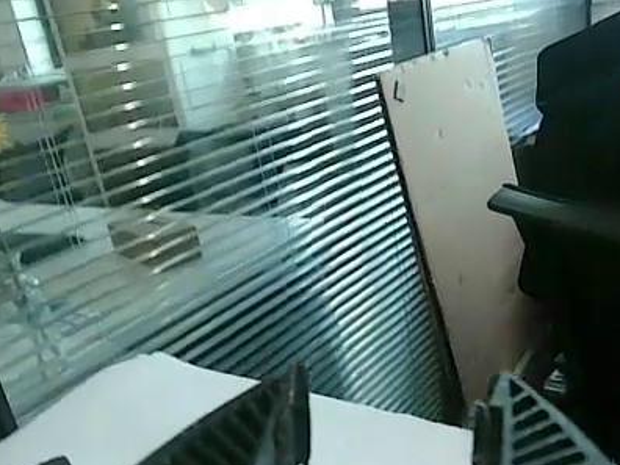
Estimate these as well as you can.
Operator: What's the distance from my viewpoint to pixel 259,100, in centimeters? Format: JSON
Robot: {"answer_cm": 107.5}
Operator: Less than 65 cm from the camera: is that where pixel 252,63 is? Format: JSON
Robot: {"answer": false}
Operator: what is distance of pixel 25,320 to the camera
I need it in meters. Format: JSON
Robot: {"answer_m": 0.787}
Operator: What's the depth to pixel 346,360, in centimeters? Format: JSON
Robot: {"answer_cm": 126.8}
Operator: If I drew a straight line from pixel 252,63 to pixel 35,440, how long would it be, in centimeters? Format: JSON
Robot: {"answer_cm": 61.5}
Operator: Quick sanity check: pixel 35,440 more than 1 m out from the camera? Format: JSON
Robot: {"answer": false}
